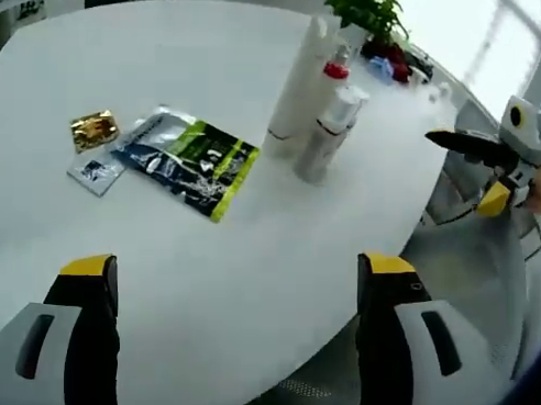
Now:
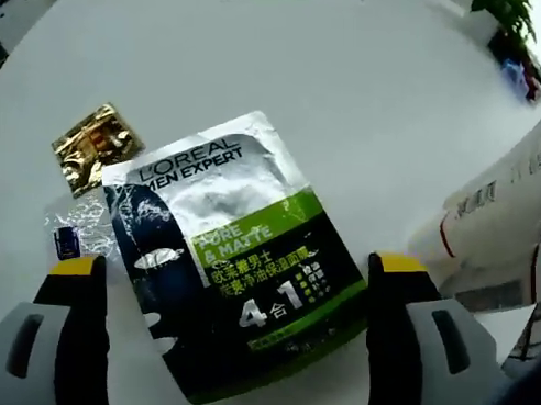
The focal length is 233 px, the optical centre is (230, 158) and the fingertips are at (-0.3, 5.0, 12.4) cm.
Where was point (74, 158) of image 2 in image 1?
[82, 132]
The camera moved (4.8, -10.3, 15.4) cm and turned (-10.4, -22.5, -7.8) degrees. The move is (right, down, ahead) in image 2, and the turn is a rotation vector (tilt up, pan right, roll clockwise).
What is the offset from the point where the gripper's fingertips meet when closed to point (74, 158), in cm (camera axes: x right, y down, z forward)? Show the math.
In image 1: (82, 132)
Lens distortion: noticeable, but triangulation still works here
With the camera's turn undone = (82, 132) rotated by (10.4, 22.5, 7.8) degrees = (193, 82)
Shift in x = 193 - 74 = 119 px
Pixels from centre = 193 - 230 = -37 px
Depth = (focal length * move right - pixels from centre * move ahead) / shift = (233 * 4.8 - (-37) * 15.4) / 119 = (1118.4 - (-569.8)) / 119 = 1688.2 / 119 = 14.2 cm
Right of the camera ≈ -11.4 cm
Down from the camera ≈ 0.0 cm
From the fingertips = (right, down, depth) - fingertips = (-11.4, 0.0, 14.2) - (-0.3, 5.0, 12.4) = (-11.1, -5.0, 1.8) cm
Between the fingers? no
